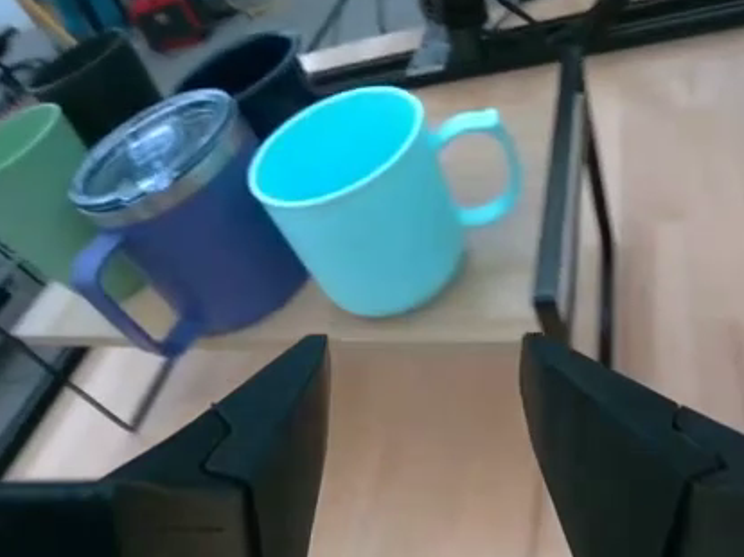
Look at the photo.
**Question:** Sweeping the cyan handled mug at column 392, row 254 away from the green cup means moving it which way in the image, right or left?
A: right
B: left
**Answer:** A

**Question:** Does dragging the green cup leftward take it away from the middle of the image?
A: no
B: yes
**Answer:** B

